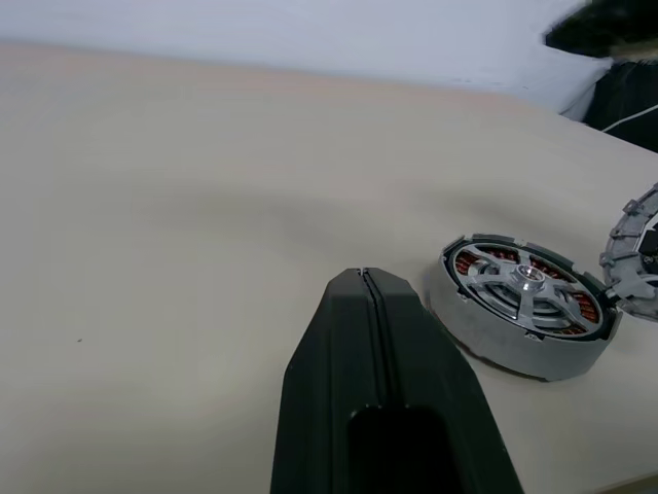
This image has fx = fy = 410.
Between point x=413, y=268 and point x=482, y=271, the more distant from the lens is point x=413, y=268.
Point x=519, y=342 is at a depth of 18.5 centimetres.
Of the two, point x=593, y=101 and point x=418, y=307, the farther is point x=593, y=101.
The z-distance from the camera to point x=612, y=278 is 19.6 centimetres.
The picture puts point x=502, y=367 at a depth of 19.9 centimetres.
